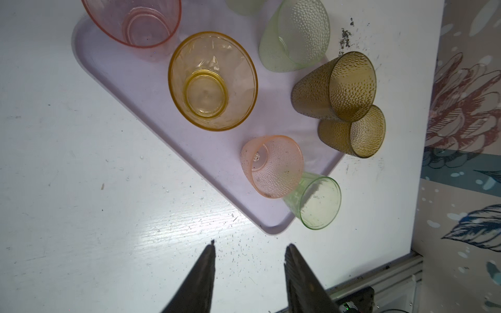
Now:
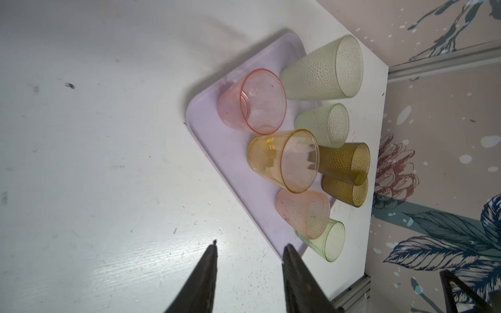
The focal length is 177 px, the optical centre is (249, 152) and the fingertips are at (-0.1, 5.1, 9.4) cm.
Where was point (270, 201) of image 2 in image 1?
[232, 154]
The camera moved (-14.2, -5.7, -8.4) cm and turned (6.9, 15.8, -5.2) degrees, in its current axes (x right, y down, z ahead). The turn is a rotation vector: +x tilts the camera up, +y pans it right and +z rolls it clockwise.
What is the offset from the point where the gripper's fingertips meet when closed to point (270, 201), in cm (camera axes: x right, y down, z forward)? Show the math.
Match in image 1: (232, 154)
Lens distortion: small
With the camera's turn undone = (232, 154) rotated by (-6.9, -15.8, 5.2) degrees = (179, 172)
Parallax in x = 179 − 270 = -91 px
Pixels from centre = 179 − 249 = -70 px
Depth = (focal length × move right − pixels from centre × move ahead) ÷ parallax = (177 × (-14.2) − (-70) × (-8.4)) ÷ (-91) = (-2513.4 − 588) ÷ (-91) = -3101.4 ÷ (-91) = 34.1 cm
Right of the camera ≈ 4.0 cm
Down from the camera ≈ 8.9 cm
From the fingertips = (right, down, depth) − fingertips = (4.0, 8.9, 34.1) − (-0.1, 5.1, 9.4) = (4.1, 3.8, 24.7) cm
Is that point where the fingertips would close? no
